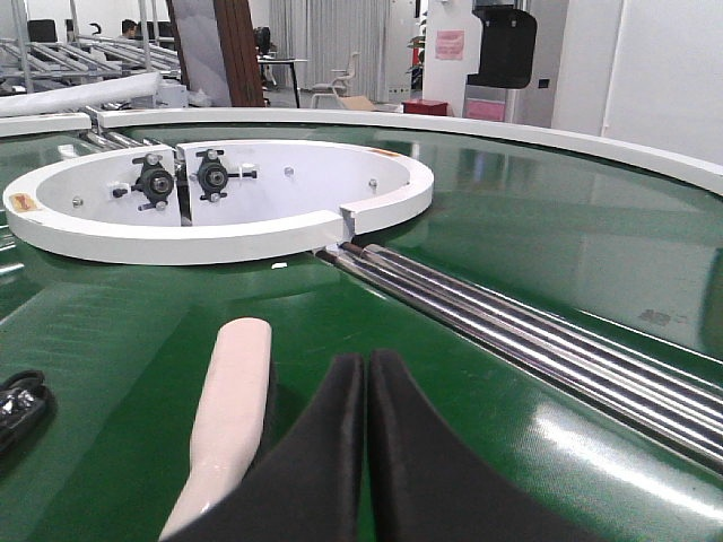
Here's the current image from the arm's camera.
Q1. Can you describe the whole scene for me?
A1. A shiny green surface with a white rim fills most of the view, with long metal rods running across its right side and a curved white structure with dark fittings on the left. A pale, rounded bar lies closer to the camera, and two dark gripper fingers reach in from the bottom. Behind it all is a room with a chair, a table, curtains and a person in the far left.

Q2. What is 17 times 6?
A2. 17 times 6 is 102.

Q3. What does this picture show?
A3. It shows a robot gripper's view over a glossy green surface with metal rods, a curved white structure and a pale rounded bar, in an indoor room.

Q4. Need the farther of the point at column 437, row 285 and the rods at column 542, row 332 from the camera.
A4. the point at column 437, row 285

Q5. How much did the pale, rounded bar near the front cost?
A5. The photo can't tell me that.

